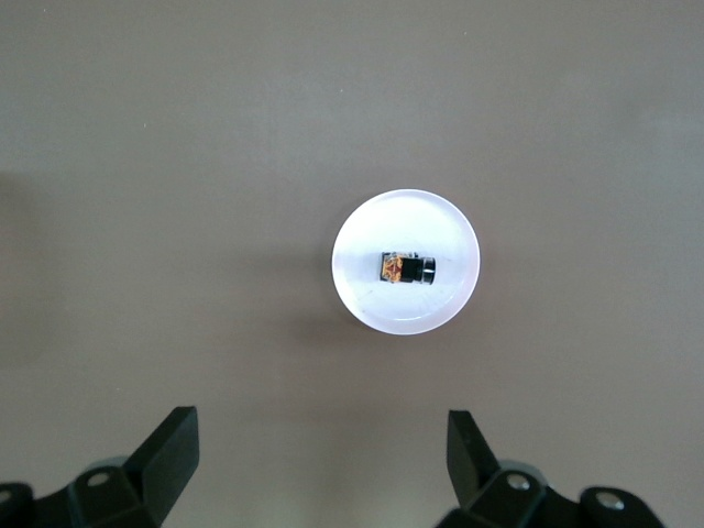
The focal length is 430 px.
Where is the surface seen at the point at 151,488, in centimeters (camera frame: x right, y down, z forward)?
(-5.6, 6.1, 11.5)

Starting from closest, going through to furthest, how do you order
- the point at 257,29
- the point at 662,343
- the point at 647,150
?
1. the point at 257,29
2. the point at 647,150
3. the point at 662,343

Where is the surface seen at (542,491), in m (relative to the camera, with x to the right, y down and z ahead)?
(0.045, 0.054, 0.102)

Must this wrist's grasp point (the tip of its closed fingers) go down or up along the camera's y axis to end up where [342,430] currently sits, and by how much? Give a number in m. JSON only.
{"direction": "down", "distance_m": 0.171}

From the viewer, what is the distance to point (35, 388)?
0.573 metres

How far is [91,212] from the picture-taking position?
53.1 cm

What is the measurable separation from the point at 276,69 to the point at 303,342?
34.3cm

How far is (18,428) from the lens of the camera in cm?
58.4

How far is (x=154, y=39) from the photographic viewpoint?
49.5 cm

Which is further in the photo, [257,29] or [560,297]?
[560,297]

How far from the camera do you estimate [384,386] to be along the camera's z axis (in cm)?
58.3

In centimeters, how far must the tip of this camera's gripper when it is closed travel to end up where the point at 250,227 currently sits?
40.8

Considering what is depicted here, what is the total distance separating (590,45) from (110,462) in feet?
2.734

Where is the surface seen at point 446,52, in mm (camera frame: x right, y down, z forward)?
(108, -254, 504)

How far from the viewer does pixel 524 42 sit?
0.503m

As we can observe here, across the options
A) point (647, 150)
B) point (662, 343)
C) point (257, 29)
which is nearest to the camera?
point (257, 29)

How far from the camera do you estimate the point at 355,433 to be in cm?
59.6

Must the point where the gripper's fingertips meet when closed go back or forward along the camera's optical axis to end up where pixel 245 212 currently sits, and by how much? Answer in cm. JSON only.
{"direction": "forward", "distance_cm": 37.1}

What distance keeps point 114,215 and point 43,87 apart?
0.546ft

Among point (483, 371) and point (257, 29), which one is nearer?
point (257, 29)

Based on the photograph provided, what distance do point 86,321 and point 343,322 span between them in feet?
1.115

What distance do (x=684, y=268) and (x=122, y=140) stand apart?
74.0cm

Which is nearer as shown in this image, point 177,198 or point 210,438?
point 177,198

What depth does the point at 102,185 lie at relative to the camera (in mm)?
525

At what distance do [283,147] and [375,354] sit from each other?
29.3cm

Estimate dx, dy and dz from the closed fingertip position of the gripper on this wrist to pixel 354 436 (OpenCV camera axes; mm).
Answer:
(10, 180, 432)

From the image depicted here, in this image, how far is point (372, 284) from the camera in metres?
0.546
